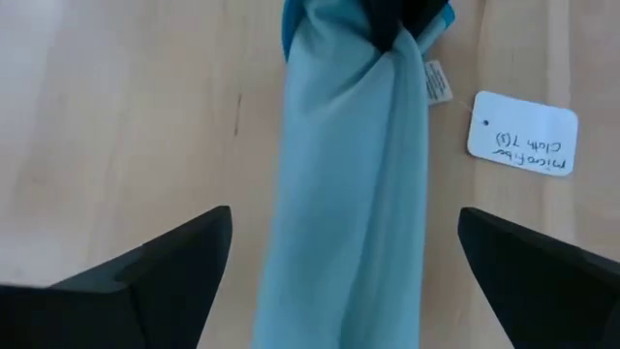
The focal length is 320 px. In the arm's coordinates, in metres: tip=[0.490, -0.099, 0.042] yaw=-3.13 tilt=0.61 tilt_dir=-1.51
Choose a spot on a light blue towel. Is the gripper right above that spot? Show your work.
Light blue towel: pixel (341, 286)
Where the gripper would land: (334, 234)
Gap right in the picture ~ 0.003 m
Gap up in the picture ~ -0.022 m
Picture right, in the arm's axes = (cos(yaw), sin(yaw)) = (cos(-3.13), sin(-3.13)) = (-1.000, -0.012)
Picture up, in the arm's axes = (-sin(yaw), cos(yaw)) = (0.012, -1.000)
Move = gap right * picture right + gap up * picture up = 0.003 * (-1.000, -0.012) + (-0.022) * (0.012, -1.000) = (-0.003, 0.022) m
Target = tip + move = (0.490, -0.099) + (-0.003, 0.022) = (0.487, -0.077) m
Distance to move = sqrt((-0.003)**2 + 0.022**2) = 0.022 m
Lined up (within 0.02 m)? 0.022 >= 0.02, so no
